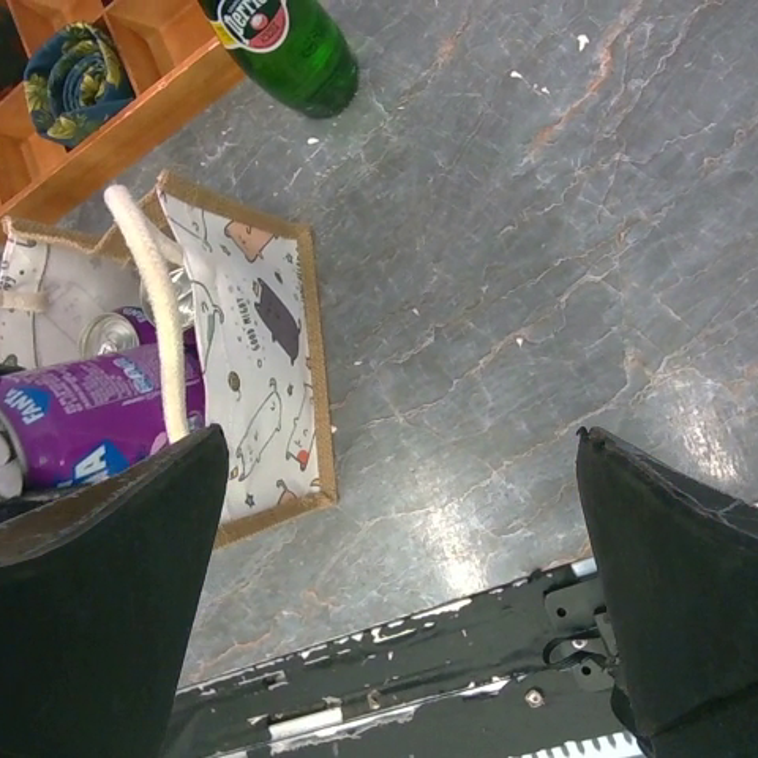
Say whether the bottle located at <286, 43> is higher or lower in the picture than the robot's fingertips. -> higher
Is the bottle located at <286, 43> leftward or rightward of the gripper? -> left
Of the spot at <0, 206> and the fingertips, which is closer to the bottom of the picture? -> the fingertips
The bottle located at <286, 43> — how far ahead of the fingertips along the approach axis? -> 0.324 m
